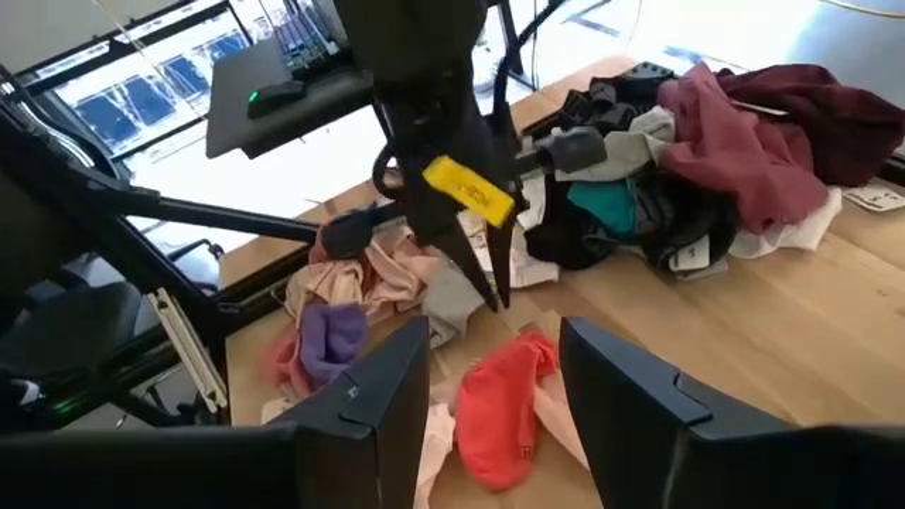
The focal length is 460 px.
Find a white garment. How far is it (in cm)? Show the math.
Pixel: (799, 235)
Edge pixels: (739, 258), (840, 210)
Size in pixels = √((840 − 739)² + (258 − 210)²) = 112 px
Real size ≈ 10.8 cm
Distance = focal length × real size / size in pixels = 460 × 10.8 / 112 = 44.4 cm
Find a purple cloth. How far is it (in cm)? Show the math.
Pixel: (334, 324)
Edge pixels: (301, 345), (362, 345)
Size in pixels = 362 − 301 = 61 px
Real size ≈ 6.3 cm
Distance = focal length × real size / size in pixels = 460 × 6.3 / 61 = 47.5 cm
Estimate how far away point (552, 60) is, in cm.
274.5
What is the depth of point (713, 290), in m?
0.442
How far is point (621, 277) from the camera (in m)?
0.484
